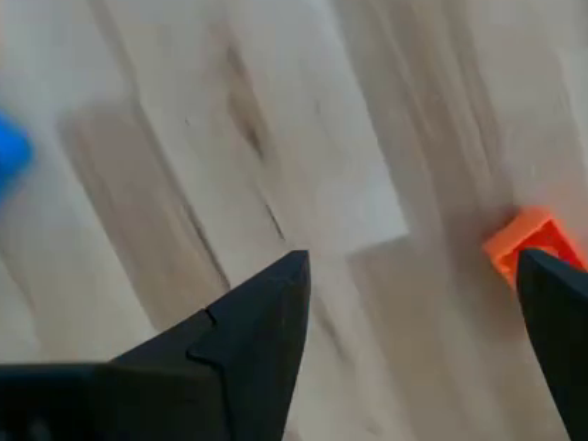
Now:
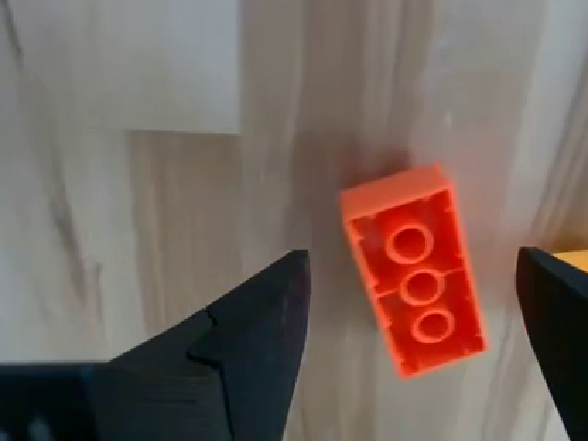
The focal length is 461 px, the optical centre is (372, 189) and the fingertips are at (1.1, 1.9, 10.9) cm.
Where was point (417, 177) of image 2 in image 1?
[528, 218]
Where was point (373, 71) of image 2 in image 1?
[476, 163]
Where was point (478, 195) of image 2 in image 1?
[575, 213]
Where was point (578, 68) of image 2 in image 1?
out of view
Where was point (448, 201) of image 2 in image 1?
[554, 226]
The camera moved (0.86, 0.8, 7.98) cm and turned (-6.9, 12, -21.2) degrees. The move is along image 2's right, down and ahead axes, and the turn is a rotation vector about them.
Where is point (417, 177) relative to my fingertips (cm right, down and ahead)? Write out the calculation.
Same point in image 1: (528, 218)
Lens distortion: small
With the camera's turn undone = (528, 218) rotated by (6.9, -12, 21.2) degrees = (418, 198)
Shift in y = 198 - 177 = 21 px
Pixels from centre = 198 - 189 = 9 px
Depth = (focal length * move down - pixels from centre * move ahead) / shift = (461 * 0.8 - 9 * 7.98) / 21 = (368.8 - 71.82) / 21 = 296.98 / 21 = 14.1 cm
Right of the camera = (x - centre x) * depth / focal length = (417 - 372) * 14.1 / 461 = 1.4 cm
Down from the camera = (y - centre y) * depth / focal length = (177 - 189) * 14.1 / 461 = -0.4 cm
From the fingertips = (right, down, depth) - fingertips = (1.4, -0.4, 14.1) - (1.1, 1.9, 10.9) = (0.3, -2.3, 3.2) cm
If I closed now, would that point be between the fingertips? no
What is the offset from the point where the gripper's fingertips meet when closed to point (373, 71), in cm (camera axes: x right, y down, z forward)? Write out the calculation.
Same point in image 1: (476, 163)
Lens distortion: small
With the camera's turn undone = (476, 163) rotated by (6.9, -12, 21.2) degrees = (393, 131)
Shift in y = 131 - 71 = 60 px
Pixels from centre = 131 - 189 = -58 px
Depth = (focal length * move down - pixels from centre * move ahead) / shift = (461 * 0.8 - (-58) * 7.98) / 60 = (368.8 - (-462.84)) / 60 = 831.64 / 60 = 13.9 cm
Right of the camera = (x - centre x) * depth / focal length = (373 - 372) * 13.9 / 461 = 0.0 cm
Down from the camera = (y - centre y) * depth / focal length = (71 - 189) * 13.9 / 461 = -3.6 cm
From the fingertips = (right, down, depth) - fingertips = (0.0, -3.6, 13.9) - (1.1, 1.9, 10.9) = (-1.1, -5.5, 3.0) cm
If I closed now, would that point be between the fingertips? no
